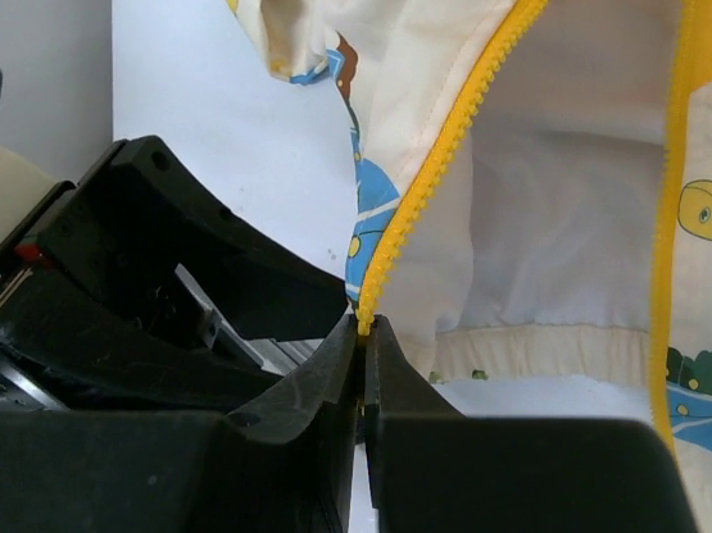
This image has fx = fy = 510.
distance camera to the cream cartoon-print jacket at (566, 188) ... 0.223 meters
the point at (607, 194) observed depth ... 0.213 meters
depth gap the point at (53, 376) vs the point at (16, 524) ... 0.113 meters
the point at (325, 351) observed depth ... 0.110 meters
